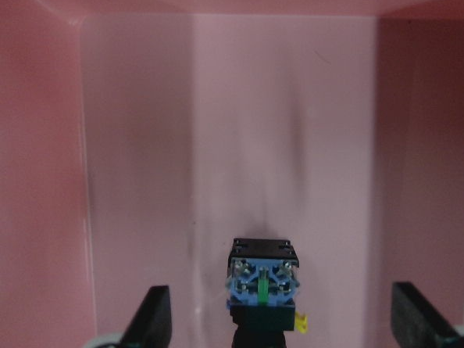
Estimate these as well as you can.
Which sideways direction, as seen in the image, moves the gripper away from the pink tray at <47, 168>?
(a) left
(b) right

b

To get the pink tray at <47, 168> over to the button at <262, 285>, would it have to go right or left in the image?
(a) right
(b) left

a

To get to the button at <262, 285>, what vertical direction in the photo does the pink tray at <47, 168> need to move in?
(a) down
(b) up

a

